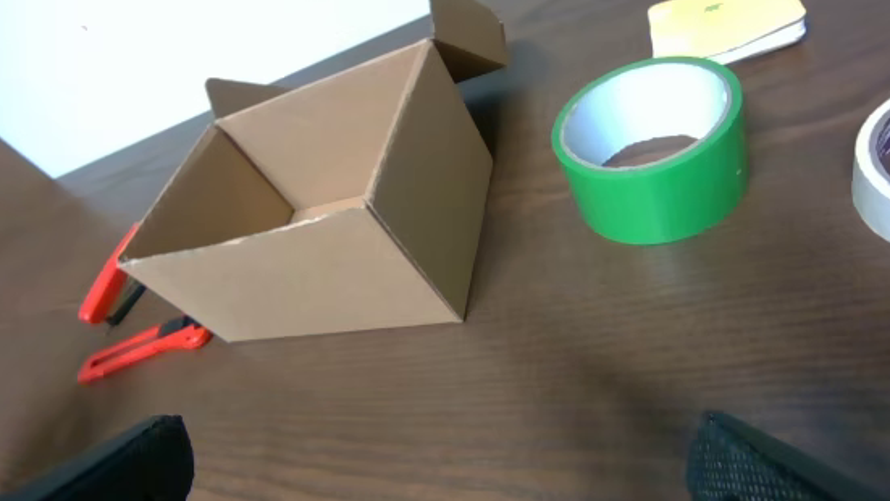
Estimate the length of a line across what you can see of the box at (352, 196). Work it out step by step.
Real size ≈ 28.0 cm
Endpoints: (254, 339), (484, 6)
Size in the image = √((484 − 254)² + (339 − 6)²) = 405 px
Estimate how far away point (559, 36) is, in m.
0.435
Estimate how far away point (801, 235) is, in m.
0.233
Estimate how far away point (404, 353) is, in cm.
29.8
